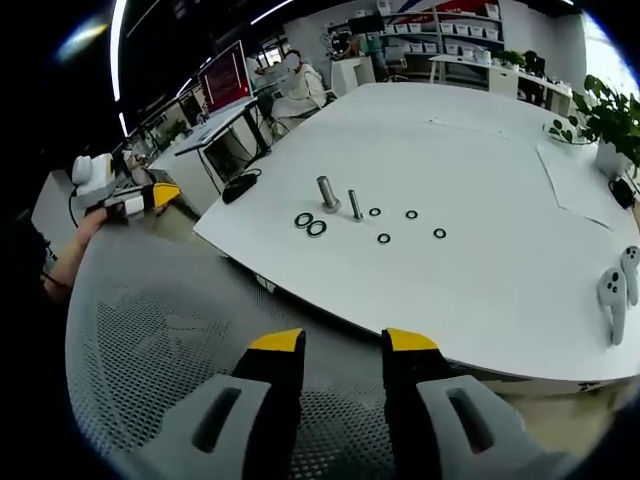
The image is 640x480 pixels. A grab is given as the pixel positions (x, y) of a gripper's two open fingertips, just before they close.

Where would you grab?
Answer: [[312, 196], [341, 192]]

